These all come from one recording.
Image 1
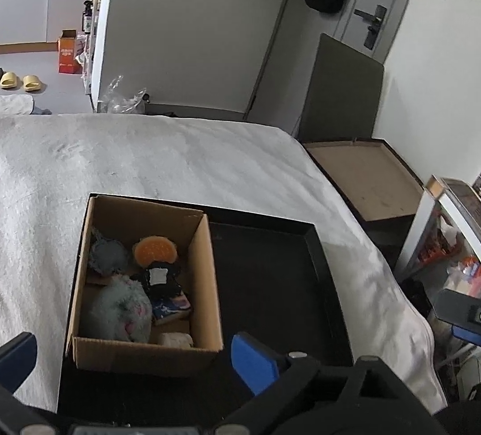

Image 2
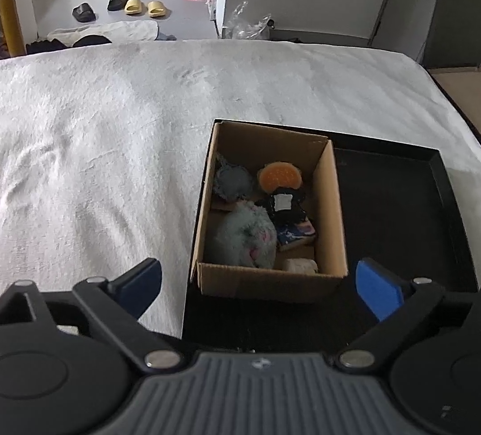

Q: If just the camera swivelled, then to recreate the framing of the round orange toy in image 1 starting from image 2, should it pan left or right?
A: right
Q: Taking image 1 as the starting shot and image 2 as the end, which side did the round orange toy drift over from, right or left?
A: left
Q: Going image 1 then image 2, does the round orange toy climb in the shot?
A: yes
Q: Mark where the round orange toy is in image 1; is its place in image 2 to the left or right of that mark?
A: right
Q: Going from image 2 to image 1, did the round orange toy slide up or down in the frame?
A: down
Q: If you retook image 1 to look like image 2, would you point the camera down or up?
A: down
